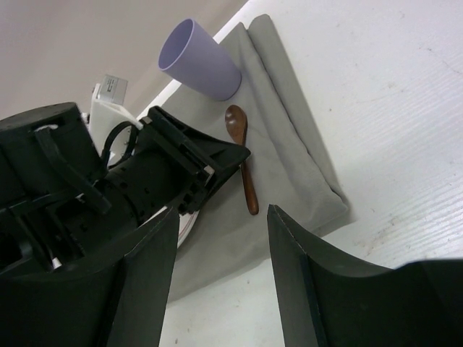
Measured sideways from the fingers, the position of the brown wooden spoon is 1cm right.
Counting only the direction the gripper points, the brown wooden spoon is ahead of the jaw tips by 22cm.
